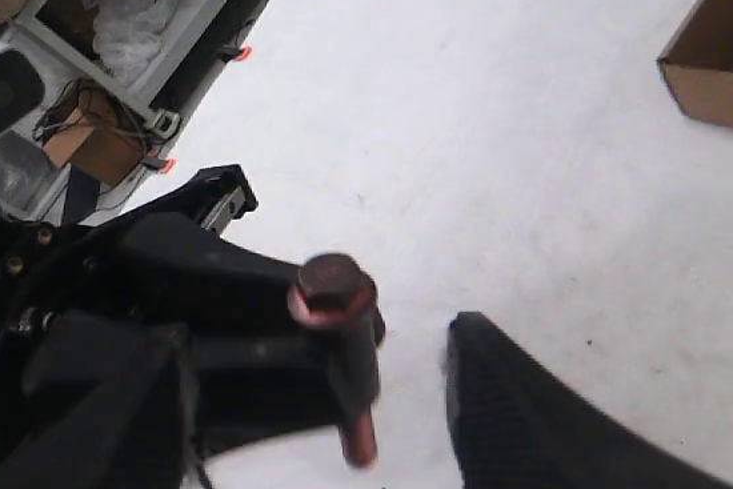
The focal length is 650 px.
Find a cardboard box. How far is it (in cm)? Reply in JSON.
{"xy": [103, 153], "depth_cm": 235.1}
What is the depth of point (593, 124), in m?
0.407
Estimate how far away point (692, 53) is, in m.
0.346
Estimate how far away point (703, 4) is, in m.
0.339
